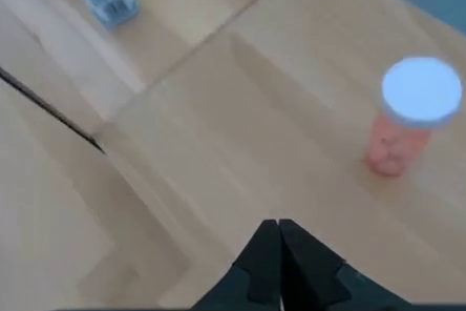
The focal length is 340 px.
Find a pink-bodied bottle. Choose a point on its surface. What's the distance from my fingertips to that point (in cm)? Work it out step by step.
Where the fingertips would meet: at (285, 236), depth ≈ 10.9 cm
Pink-bodied bottle: at (421, 81), depth ≈ 11.8 cm
Forward = object depth - fingertip depth = 11.8 - 10.9 = 0.9 cm
Right of the fingertips ≈ 4.8 cm
Down from the fingertips ≈ -5.2 cm
Total distance = √(forward² + right² + down²) = √(0.9² + 4.8² + (-5.2)²) = 7.1 cm
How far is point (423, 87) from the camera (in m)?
0.117
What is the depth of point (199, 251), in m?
0.173
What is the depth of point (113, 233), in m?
0.235
